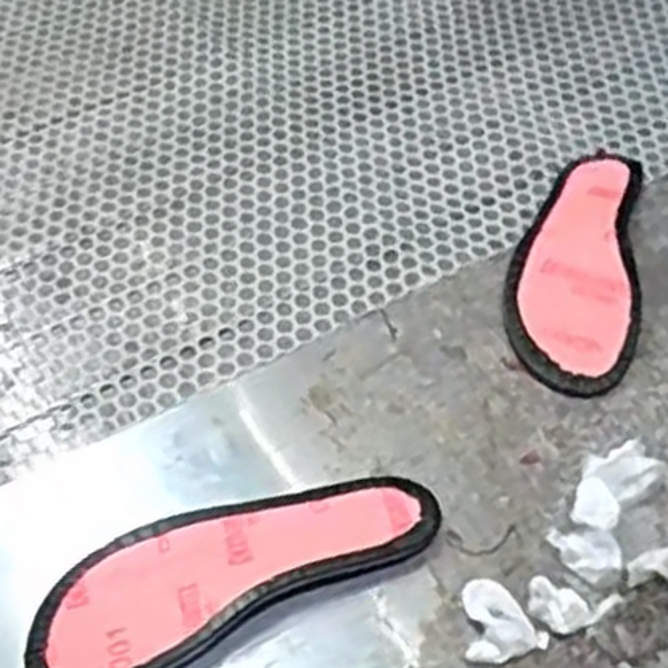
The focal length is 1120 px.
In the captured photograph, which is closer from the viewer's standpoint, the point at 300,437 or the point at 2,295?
the point at 300,437

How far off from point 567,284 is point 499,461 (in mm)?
133

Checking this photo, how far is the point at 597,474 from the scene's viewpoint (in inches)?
23.28

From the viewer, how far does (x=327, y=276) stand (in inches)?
30.58

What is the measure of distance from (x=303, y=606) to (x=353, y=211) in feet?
1.097

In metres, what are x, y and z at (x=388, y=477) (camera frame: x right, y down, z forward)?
(0.030, 0.079, 0.616)

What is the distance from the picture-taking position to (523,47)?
952 millimetres

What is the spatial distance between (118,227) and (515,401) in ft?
1.081

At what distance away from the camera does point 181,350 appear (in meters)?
0.739

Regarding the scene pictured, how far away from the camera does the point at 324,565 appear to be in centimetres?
57.1

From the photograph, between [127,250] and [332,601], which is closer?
[332,601]

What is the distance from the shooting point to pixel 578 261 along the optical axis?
0.701 meters

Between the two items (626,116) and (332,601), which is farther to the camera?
(626,116)

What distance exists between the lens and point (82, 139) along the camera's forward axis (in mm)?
883

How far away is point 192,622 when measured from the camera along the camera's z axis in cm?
55.2

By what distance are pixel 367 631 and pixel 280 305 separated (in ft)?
0.895

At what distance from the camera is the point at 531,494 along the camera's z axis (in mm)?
608

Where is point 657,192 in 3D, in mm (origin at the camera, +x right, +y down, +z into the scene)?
(218, -94, 764)

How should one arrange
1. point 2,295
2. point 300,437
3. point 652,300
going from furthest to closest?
point 2,295 > point 652,300 > point 300,437

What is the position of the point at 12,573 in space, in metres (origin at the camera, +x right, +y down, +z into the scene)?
(-0.168, 0.125, 0.582)

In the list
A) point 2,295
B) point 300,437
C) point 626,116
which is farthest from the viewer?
point 626,116

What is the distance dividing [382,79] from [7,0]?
0.343 m

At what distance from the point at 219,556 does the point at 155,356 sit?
199 mm
